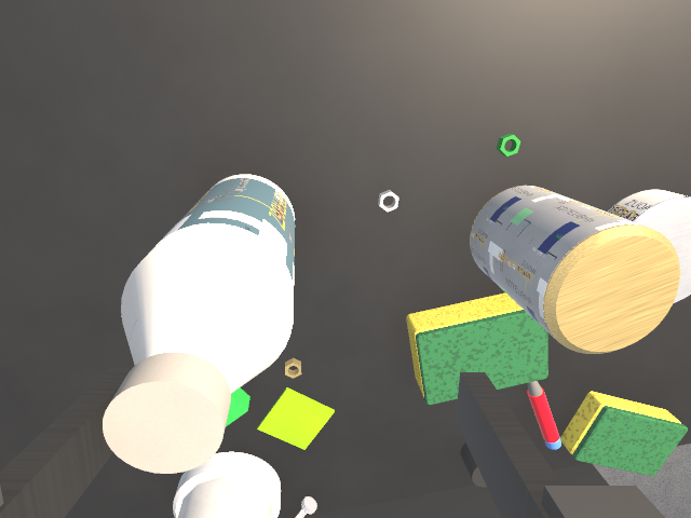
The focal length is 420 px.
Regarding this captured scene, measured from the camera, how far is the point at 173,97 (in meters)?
0.26

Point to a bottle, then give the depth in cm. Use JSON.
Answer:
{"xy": [203, 324], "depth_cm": 13.1}

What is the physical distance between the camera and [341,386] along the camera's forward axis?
353 mm

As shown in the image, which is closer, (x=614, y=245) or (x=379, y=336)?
(x=614, y=245)

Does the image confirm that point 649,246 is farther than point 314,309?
No

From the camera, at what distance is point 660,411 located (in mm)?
389

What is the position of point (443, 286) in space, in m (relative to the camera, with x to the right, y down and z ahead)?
(0.076, 0.021, 0.330)

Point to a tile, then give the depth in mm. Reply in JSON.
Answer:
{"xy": [296, 419], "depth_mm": 357}

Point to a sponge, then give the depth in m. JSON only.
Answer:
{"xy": [476, 345], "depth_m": 0.310}

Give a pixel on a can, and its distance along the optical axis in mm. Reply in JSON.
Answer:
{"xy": [577, 268], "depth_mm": 209}

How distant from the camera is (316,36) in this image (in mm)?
259

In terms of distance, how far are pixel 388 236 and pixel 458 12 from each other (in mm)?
150

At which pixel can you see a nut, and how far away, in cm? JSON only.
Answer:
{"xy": [390, 206], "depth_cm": 29.8}

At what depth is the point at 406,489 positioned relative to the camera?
1.320 ft

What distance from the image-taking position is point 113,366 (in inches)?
12.75

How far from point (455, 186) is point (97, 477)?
37.7 cm

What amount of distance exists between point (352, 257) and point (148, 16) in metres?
0.20

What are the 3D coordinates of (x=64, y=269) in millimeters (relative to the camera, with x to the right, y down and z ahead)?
(-194, 7, 293)

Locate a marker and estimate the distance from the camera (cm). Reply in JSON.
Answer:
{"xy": [543, 416], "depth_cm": 37.0}

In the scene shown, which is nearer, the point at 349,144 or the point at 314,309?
the point at 349,144

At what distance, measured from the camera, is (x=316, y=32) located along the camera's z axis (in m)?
0.26

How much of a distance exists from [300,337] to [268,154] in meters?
0.14

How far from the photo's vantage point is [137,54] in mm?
253
